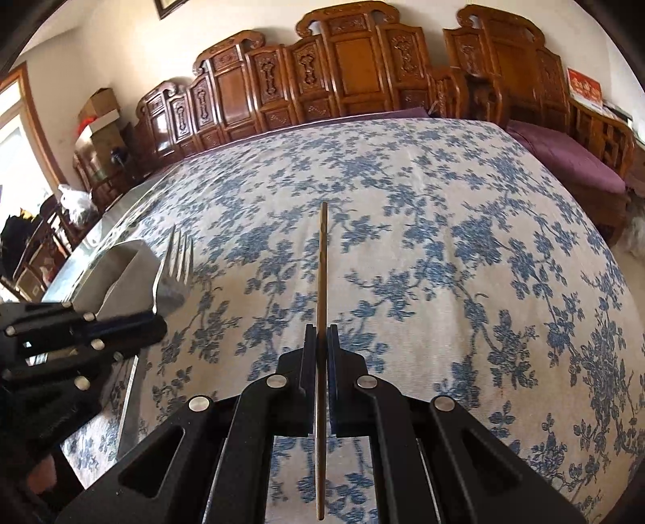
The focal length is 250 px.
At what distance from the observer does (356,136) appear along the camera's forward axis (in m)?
0.45

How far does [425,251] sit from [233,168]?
449 millimetres

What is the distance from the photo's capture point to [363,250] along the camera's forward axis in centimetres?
22.0

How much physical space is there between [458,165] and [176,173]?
76.9cm

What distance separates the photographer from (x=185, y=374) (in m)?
0.17

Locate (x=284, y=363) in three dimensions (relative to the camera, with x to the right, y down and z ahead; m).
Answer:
(-0.014, 0.036, 0.093)

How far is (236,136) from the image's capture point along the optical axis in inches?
49.22

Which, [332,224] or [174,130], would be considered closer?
[332,224]

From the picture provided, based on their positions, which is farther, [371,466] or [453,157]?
[453,157]

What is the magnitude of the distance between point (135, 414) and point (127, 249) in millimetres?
223

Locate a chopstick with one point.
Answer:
(321, 262)

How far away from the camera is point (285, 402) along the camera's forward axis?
7.2 centimetres

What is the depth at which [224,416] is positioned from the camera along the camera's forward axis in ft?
0.22

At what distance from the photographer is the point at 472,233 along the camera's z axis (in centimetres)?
20.1

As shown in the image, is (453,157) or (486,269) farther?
(453,157)

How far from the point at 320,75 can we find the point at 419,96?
0.49 m

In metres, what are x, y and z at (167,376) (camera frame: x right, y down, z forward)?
(-0.133, 0.090, 0.171)

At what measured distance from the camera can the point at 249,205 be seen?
1.093ft
